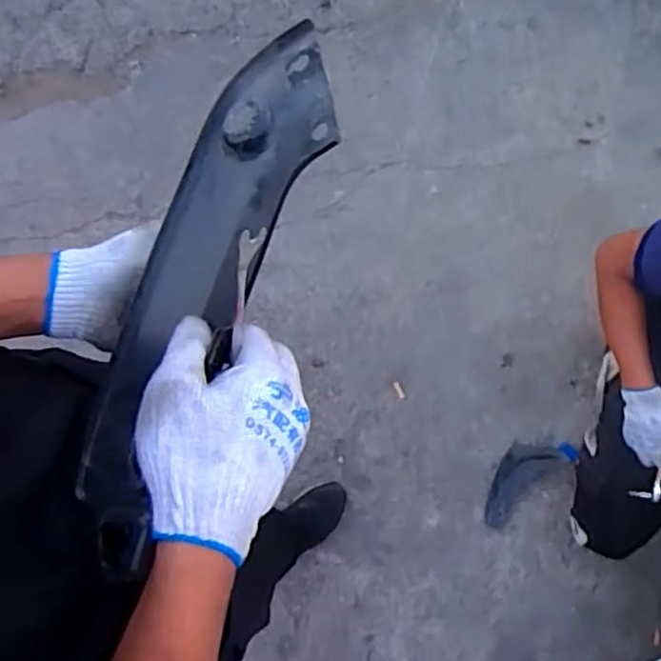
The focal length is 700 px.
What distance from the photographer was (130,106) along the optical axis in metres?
1.949

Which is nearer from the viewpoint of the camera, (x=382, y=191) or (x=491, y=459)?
(x=491, y=459)

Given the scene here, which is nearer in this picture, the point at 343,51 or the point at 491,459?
the point at 491,459

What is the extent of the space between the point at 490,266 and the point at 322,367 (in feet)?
1.675

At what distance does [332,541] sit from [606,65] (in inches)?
57.87

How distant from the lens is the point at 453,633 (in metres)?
1.654

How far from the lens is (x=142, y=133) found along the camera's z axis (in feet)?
6.134

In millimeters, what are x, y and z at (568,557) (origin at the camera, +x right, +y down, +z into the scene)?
(571, 546, 1675)

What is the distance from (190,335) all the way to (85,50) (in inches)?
72.92

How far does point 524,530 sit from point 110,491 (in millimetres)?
1399

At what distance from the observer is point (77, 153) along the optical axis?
1900 mm

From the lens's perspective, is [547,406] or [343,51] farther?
[343,51]

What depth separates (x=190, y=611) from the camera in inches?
15.25

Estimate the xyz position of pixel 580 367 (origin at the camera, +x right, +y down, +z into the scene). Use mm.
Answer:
(617, 91, 1721)

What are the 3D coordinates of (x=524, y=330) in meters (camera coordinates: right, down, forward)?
(0.491, 0.001, 1.767)

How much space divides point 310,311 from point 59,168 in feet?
2.582

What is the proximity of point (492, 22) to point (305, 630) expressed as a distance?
5.426ft

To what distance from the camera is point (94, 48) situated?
6.536ft

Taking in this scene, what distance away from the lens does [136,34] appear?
6.580 ft

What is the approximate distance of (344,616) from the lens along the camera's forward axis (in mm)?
1668

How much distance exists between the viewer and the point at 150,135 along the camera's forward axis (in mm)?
1854
